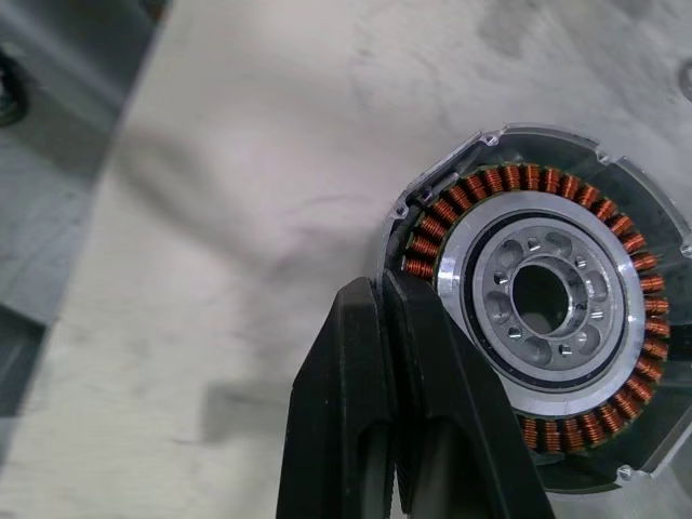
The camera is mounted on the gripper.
depth from camera for the point at 165,280 -> approximately 129 millimetres
What's the z-distance of the round copper-wound motor housing at pixel 546,323 from the camera? -> approximately 114 millimetres
What distance is the point at 48,212 from the camera at? -> approximately 806 millimetres
Has the point at 315,254 got more than 290 millimetres of space between it and the camera? Answer yes or no. -> no
How far back from the lens is the point at 97,368? -> approximately 120 millimetres
